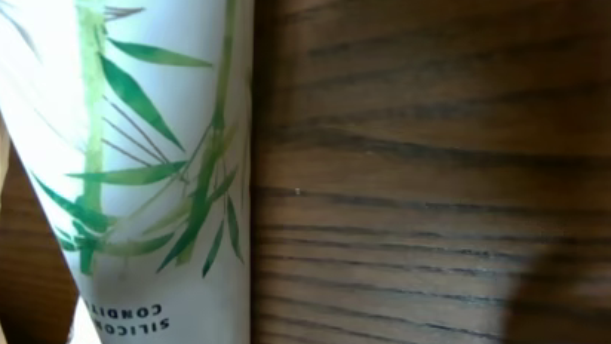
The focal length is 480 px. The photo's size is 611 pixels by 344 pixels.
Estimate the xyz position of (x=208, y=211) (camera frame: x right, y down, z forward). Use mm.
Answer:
(-18, 7, 88)

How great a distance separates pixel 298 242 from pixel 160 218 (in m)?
0.040

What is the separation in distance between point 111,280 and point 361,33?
0.213ft

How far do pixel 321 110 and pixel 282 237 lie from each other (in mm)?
33

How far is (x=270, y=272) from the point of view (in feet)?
0.393

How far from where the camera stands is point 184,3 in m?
0.072

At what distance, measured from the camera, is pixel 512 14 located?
8.3cm

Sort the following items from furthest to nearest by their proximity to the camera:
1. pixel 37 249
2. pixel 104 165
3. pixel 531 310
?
pixel 37 249 > pixel 531 310 > pixel 104 165

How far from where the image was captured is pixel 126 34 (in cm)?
7.0

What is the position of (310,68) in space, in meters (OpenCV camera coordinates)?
(0.001, -0.021, 0.100)

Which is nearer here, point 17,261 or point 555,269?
point 555,269

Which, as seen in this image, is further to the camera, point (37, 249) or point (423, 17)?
point (37, 249)

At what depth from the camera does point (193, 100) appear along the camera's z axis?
0.255ft

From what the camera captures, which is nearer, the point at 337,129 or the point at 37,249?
the point at 337,129

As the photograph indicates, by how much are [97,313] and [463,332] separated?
0.250 ft

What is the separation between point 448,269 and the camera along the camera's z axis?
102 mm

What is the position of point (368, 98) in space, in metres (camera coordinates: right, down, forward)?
(0.013, -0.014, 0.097)

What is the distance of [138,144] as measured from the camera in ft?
0.250

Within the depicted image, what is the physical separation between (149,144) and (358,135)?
0.141 feet

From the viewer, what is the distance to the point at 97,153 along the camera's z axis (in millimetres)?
75

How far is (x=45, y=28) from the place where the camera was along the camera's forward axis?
0.069 m

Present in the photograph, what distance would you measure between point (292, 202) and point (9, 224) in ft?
0.336

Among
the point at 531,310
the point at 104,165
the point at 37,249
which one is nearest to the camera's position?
the point at 104,165
